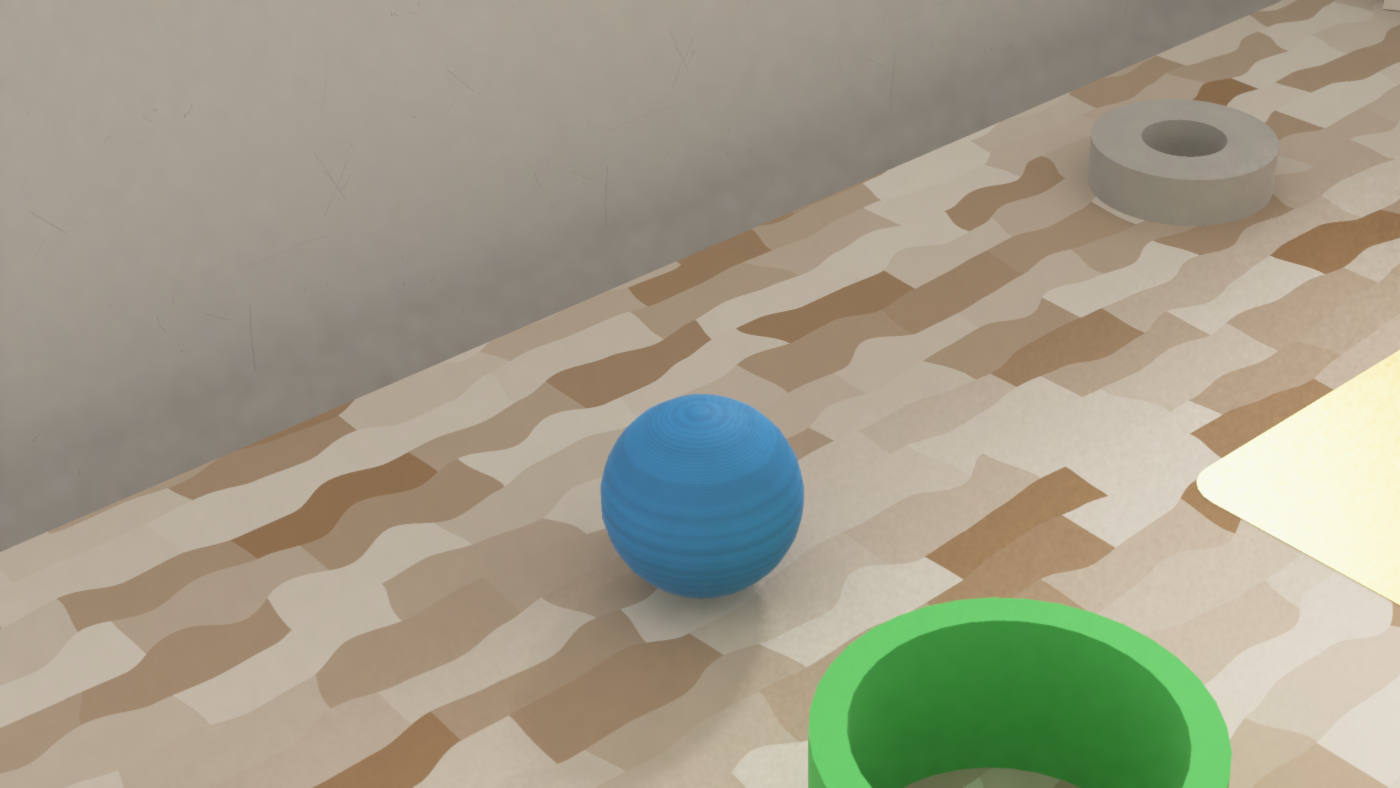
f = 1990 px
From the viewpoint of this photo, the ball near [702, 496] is 52.6 centimetres away.
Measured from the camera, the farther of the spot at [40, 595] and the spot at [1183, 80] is the spot at [1183, 80].
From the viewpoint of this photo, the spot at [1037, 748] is 49.6 centimetres away.
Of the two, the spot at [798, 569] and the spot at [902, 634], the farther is the spot at [798, 569].
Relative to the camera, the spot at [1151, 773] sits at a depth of 47.1 centimetres.
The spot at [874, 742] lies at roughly 47.8 centimetres from the camera.
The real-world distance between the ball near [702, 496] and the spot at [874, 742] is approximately 8.5 centimetres.
